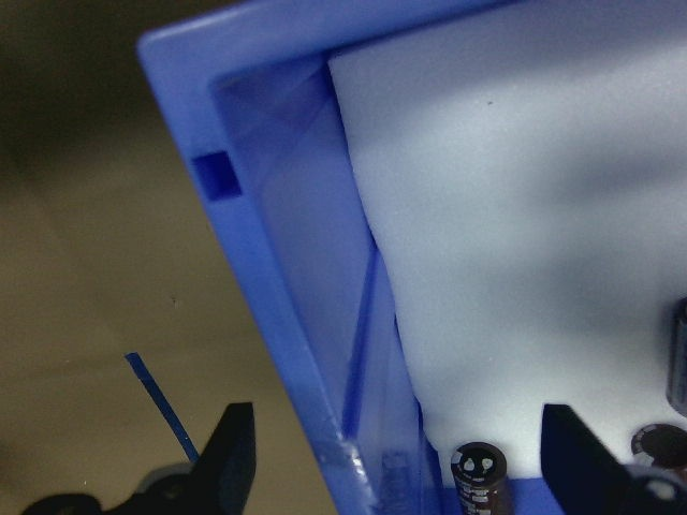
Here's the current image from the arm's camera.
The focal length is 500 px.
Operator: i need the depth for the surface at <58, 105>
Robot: That's 248 mm.
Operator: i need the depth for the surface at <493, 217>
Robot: That's 213 mm.
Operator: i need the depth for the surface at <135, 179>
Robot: That's 262 mm.
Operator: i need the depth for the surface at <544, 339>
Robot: That's 239 mm.
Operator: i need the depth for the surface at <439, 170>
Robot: That's 206 mm.
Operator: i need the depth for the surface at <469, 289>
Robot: That's 231 mm.
